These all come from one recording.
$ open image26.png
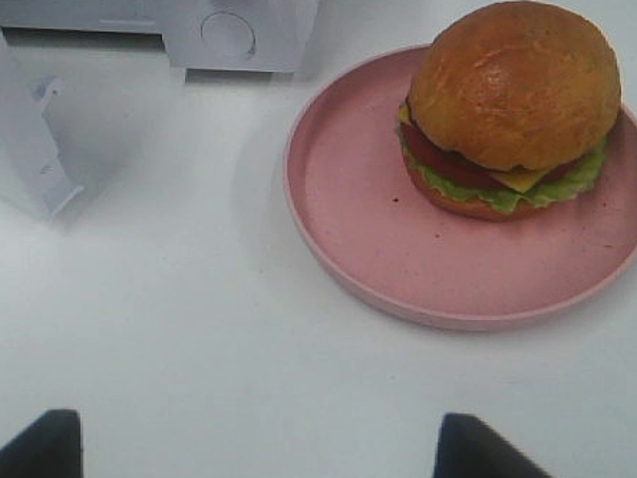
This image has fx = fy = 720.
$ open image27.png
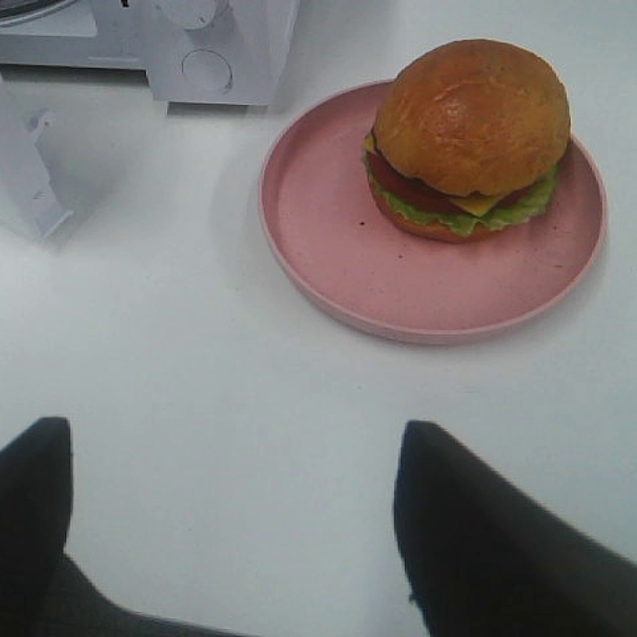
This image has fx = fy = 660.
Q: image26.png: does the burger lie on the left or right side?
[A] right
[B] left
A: A
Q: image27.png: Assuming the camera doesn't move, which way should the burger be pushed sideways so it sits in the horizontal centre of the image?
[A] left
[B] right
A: A
